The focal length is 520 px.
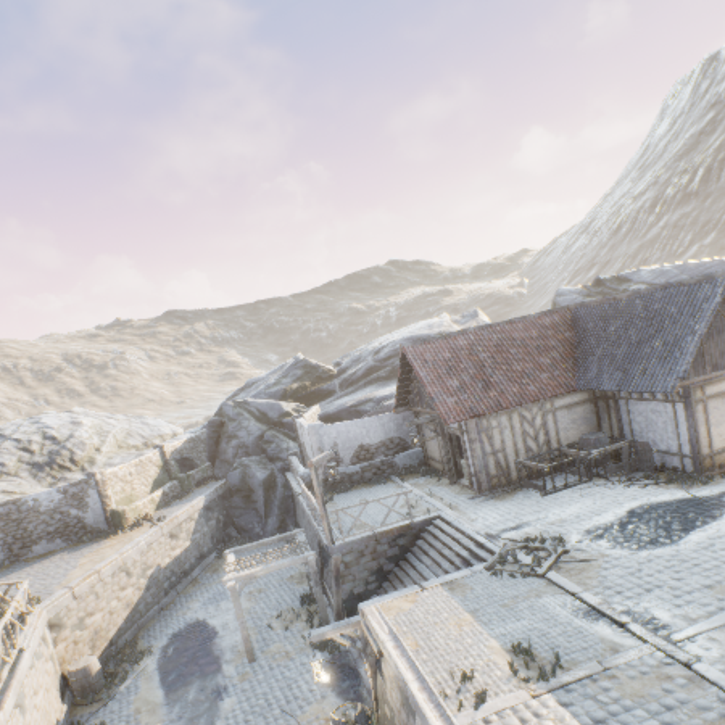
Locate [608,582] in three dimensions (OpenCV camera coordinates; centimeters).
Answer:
(547, 497, 1132)

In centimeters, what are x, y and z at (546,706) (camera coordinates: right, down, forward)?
(299, 561, 795)

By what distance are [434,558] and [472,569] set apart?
296 centimetres

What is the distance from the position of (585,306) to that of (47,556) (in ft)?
87.3

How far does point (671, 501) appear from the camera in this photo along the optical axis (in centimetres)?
1497

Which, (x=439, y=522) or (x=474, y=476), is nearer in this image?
(x=439, y=522)

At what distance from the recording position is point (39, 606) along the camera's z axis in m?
16.3

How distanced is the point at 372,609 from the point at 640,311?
13929 mm

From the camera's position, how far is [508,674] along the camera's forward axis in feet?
29.3

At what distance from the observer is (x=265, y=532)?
2865 cm

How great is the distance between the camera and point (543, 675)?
8559 mm

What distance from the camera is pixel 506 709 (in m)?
8.03

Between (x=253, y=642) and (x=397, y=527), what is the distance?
6867mm

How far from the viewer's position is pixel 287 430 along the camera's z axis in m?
32.6

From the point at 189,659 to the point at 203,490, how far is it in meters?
13.5

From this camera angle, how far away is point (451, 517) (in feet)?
56.2

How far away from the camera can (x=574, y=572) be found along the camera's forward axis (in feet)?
39.4

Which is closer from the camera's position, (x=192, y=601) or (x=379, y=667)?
(x=379, y=667)

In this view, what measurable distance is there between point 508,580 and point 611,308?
40.9 ft

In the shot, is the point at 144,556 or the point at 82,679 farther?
the point at 144,556

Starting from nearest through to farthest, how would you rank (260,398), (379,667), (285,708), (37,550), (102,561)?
(379,667), (285,708), (102,561), (37,550), (260,398)

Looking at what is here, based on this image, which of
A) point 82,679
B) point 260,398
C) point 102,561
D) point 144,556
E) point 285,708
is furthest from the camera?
point 260,398

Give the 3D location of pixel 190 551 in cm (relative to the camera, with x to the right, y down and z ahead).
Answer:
(-895, 993, 2545)
